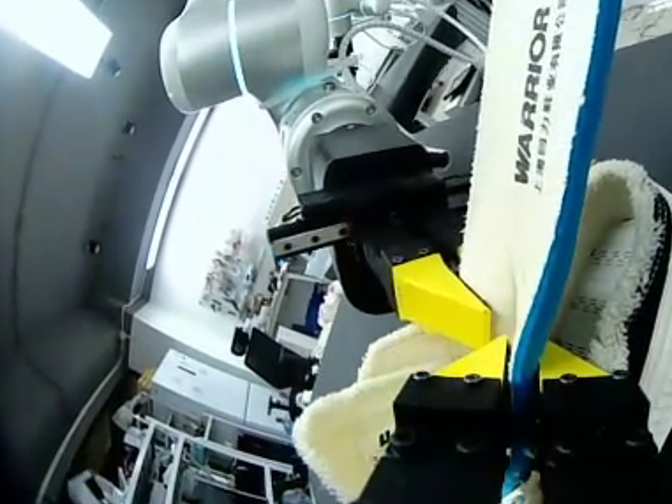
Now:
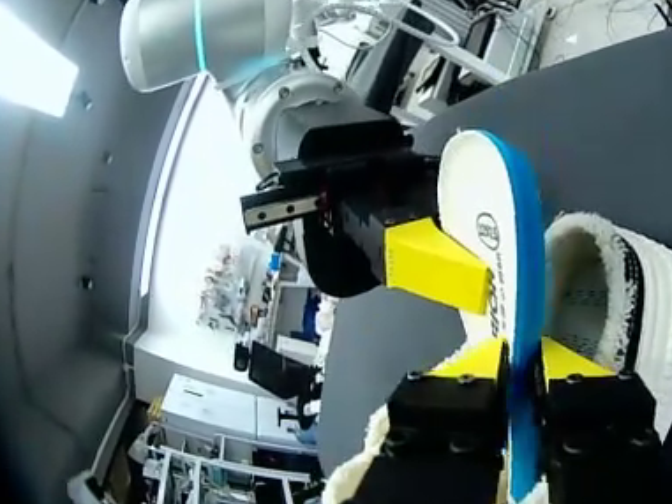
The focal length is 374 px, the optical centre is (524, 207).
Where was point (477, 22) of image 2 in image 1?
hidden
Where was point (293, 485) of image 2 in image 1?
[275, 474]
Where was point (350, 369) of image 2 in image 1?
[347, 353]
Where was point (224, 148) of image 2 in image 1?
[251, 137]
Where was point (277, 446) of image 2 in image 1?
[264, 434]
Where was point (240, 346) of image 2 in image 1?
[240, 331]
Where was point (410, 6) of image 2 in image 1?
[444, 15]
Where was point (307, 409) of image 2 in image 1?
[299, 399]
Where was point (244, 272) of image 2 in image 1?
[253, 259]
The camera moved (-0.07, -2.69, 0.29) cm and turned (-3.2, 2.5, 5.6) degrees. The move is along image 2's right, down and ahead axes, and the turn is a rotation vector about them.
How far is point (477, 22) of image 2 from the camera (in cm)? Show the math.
Match in image 1: hidden, so can't triangulate
Depth by eye ≈ 176.5 cm
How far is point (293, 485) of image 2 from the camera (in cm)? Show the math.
Match in image 1: (275, 474)
Lens distortion: too large to triangulate
Depth by eye ≈ 213.1 cm
